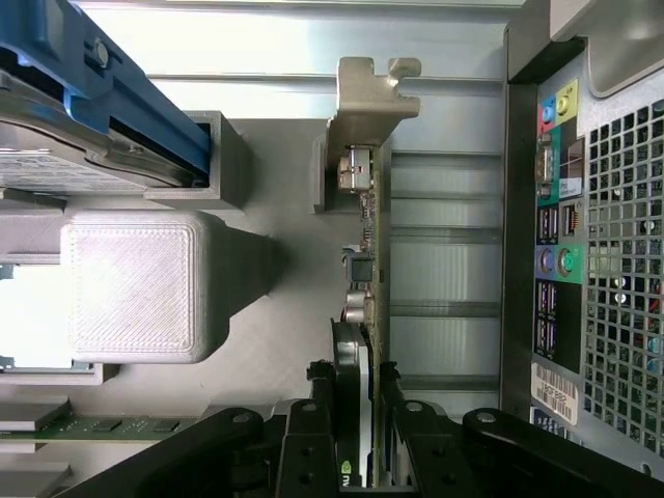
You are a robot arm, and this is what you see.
For this image, determine the depth of the spot at pixel (431, 270). A rough figure will do. Answer: 220 millimeters
the raised holder block at (130, 292) or the spot at pixel (204, 53) nearer to camera Answer: The raised holder block at (130, 292)
Give me the depth of the spot at pixel (216, 134). A rough figure will do. Answer: 173 millimeters
Which one is closer to the lens, the spot at pixel (363, 337) or the spot at pixel (533, 275), in this image? Answer: The spot at pixel (363, 337)
depth from camera for the spot at pixel (82, 413)
A rough figure will do. Answer: 213 millimeters
